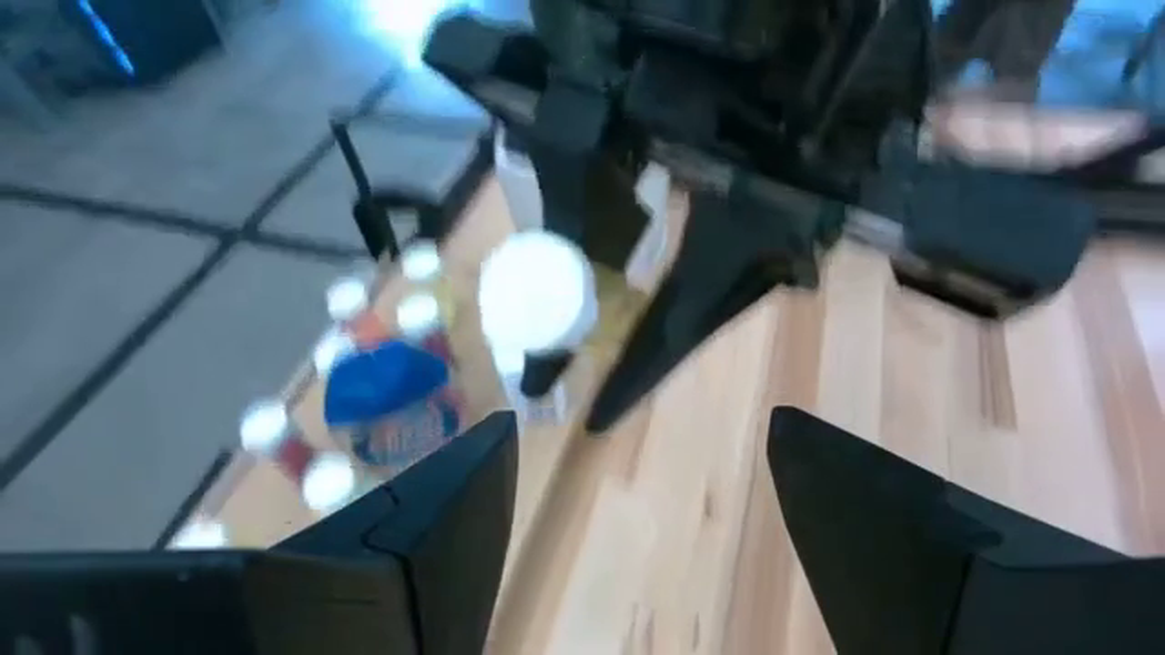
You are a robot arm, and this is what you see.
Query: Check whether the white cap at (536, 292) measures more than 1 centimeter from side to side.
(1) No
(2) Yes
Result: 2
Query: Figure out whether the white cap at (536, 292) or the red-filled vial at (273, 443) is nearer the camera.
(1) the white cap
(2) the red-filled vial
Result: 1
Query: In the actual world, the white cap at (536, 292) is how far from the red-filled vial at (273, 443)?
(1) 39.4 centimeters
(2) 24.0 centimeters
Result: 2
